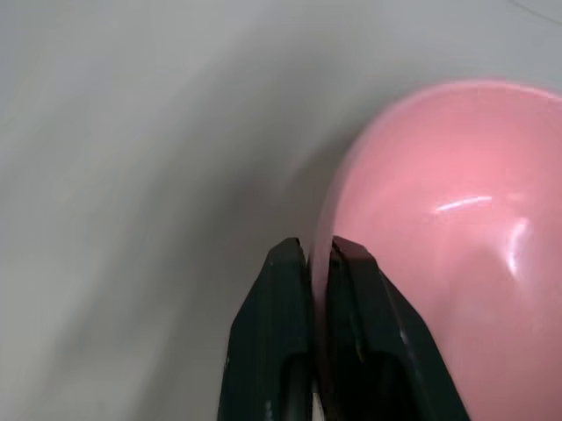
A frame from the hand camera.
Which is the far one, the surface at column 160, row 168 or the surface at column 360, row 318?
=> the surface at column 160, row 168
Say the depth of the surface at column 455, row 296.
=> 127 mm
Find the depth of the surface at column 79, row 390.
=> 107 mm
